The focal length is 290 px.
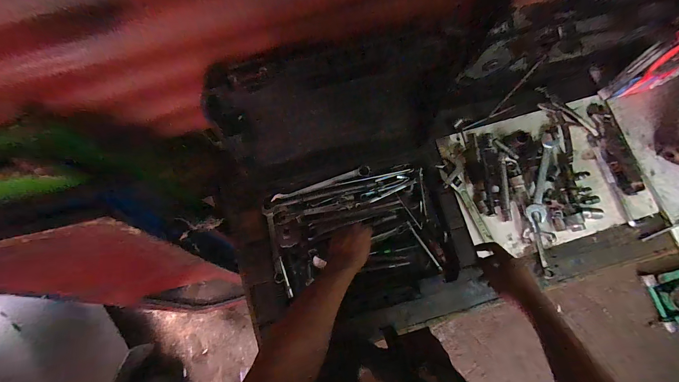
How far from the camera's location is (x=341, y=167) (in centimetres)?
72.6

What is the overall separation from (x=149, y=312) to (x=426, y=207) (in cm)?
125.5

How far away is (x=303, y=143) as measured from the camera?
0.693 m

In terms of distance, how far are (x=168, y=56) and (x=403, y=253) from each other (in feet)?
2.245

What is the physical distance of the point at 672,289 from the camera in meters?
1.317

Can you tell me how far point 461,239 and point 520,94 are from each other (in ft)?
1.422

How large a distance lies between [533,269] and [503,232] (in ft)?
0.391

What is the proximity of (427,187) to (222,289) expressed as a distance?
1226 millimetres

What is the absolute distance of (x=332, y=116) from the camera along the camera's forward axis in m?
0.701

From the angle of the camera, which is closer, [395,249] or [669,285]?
[395,249]

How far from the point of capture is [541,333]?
43.3 cm

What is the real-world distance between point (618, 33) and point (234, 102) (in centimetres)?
96.2

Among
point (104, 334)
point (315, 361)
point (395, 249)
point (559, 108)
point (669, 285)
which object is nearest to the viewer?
point (315, 361)

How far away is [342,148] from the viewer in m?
0.722

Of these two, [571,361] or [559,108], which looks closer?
[571,361]

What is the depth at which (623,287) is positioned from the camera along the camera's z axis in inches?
53.07

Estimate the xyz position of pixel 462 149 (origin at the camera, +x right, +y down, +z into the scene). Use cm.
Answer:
(32.9, -11.1, 78.2)

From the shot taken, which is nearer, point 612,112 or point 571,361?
point 571,361

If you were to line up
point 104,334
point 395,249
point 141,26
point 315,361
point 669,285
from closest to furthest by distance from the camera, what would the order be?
1. point 315,361
2. point 141,26
3. point 395,249
4. point 104,334
5. point 669,285

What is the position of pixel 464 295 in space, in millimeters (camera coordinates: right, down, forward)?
(302, 252, 702)

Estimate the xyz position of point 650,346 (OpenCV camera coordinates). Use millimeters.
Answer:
(1419, 712, 1329)

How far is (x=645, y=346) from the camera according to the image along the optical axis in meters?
1.328

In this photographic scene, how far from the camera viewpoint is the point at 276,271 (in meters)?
0.679
